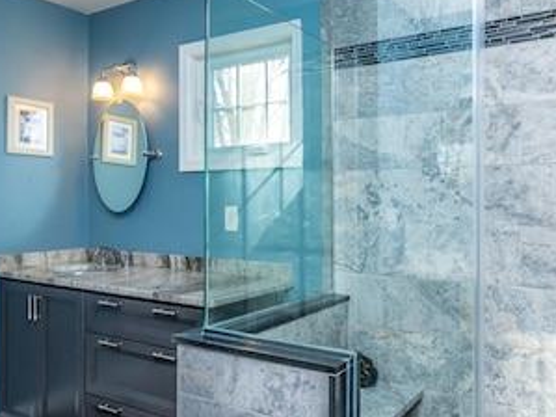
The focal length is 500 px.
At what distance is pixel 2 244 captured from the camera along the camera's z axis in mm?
2983

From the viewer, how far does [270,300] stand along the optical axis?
71.3 inches

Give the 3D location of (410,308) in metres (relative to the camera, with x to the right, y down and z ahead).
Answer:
(0.54, 0.41, 1.99)

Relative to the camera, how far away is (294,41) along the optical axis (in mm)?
2067

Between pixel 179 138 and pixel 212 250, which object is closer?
pixel 212 250

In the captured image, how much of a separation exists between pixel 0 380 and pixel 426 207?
2.59 m

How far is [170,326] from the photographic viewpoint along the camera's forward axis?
2.16 m

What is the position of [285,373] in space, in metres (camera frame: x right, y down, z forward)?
(0.02, 0.44, 1.32)

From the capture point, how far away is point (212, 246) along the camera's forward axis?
182 cm

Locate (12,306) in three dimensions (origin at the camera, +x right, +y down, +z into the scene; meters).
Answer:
(-1.48, 0.55, 2.87)

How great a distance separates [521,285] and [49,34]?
3.04 metres

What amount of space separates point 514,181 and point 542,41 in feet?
1.73

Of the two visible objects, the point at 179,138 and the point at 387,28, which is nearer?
the point at 387,28

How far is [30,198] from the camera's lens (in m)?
3.10

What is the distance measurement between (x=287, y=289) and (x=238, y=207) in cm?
36

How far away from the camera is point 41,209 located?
316 centimetres

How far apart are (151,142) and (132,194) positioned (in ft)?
1.13

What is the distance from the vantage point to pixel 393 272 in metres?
2.03

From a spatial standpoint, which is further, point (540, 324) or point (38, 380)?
point (38, 380)

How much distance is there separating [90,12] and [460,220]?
9.32 feet

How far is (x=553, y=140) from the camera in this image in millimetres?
1820
